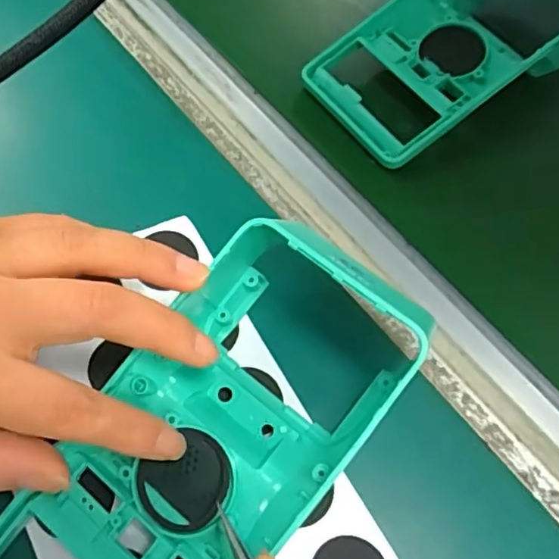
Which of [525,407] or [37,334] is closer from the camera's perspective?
[37,334]

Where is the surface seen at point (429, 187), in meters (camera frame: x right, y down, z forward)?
(0.078, -0.049, 0.319)

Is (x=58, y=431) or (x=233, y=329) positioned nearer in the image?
(x=58, y=431)

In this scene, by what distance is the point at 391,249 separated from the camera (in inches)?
11.56

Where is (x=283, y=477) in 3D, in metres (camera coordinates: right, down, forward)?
(0.001, 0.071, 0.215)

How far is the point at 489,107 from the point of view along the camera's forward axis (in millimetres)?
347

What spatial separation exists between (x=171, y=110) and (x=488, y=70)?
17.3cm

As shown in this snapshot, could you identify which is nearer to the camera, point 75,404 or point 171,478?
point 75,404

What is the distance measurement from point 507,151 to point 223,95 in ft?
0.552

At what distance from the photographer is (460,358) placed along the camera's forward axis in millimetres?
269

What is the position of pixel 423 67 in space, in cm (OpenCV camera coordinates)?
(7.8, -11.8, 33.4)

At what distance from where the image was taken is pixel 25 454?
186 millimetres

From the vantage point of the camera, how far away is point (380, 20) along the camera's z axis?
33.6 cm

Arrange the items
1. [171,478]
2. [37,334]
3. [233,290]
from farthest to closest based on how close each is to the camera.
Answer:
[233,290], [171,478], [37,334]

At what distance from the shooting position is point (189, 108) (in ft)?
1.053

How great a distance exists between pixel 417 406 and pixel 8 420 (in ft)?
0.524

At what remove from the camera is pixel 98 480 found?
0.209m

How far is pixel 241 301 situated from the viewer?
25.3 centimetres

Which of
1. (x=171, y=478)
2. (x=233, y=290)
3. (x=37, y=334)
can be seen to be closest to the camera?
(x=37, y=334)

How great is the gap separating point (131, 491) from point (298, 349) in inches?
3.62

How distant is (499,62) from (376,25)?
0.069 metres

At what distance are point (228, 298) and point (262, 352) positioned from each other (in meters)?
0.029

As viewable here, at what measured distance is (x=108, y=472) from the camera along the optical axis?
0.214 metres
